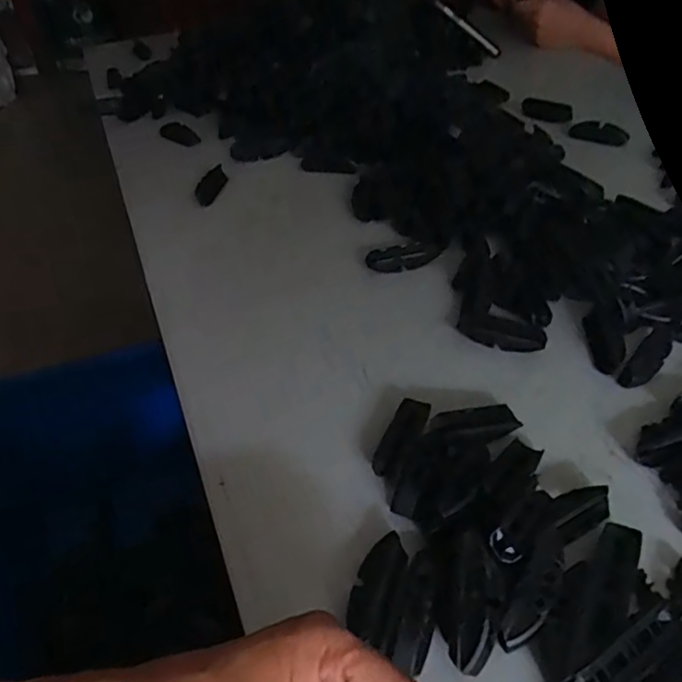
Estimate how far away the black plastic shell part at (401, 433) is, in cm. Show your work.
Opposite edges: (420, 401), (378, 476)
Actual span ≈ 6.1 cm
Apparent span = √((420 - 378)² + (476 - 401)²) = 86 px
Focal length ≈ 620 px
Distance = focal length × actual span / apparent span = 620 × 6.1 / 86 = 44.0 cm
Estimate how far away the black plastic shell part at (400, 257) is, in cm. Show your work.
Opposite edges: (365, 262), (444, 249)
Actual span ≈ 7.8 cm
Apparent span = √((444 - 365)² + (262 - 249)²) = 80 px
Distance = focal length × actual span / apparent span = 620 × 7.8 / 80 = 60.5 cm
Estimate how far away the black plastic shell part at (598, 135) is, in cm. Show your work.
Opposite edges: (570, 126), (629, 138)
Actual span ≈ 7.5 cm
Apparent span = √((629 - 570)² + (138 - 126)²) = 60 px
Distance = focal length × actual span / apparent span = 620 × 7.5 / 60 = 77.5 cm
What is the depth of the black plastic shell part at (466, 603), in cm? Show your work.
Opposite edges: (478, 532), (461, 673)
Actual span ≈ 7.8 cm
Apparent span = √((478 - 461)² + (673 - 532)²) = 142 px
Distance = focal length × actual span / apparent span = 620 × 7.8 / 142 = 34.1 cm
